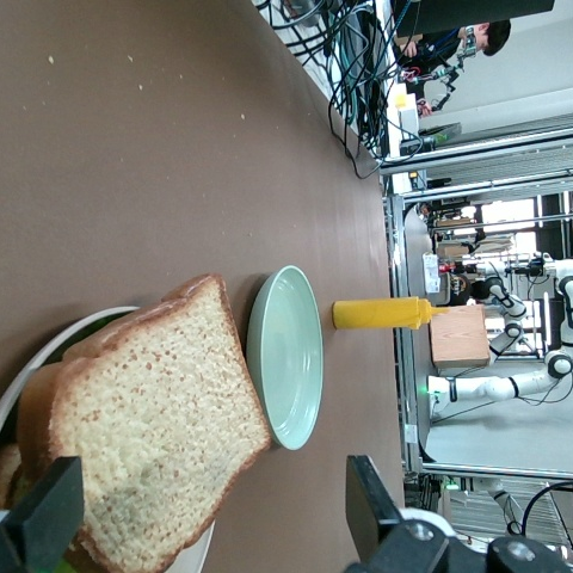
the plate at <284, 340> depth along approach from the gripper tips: 14.9 inches
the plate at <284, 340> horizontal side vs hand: Right
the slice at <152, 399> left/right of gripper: Left
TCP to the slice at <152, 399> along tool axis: 2.0 inches
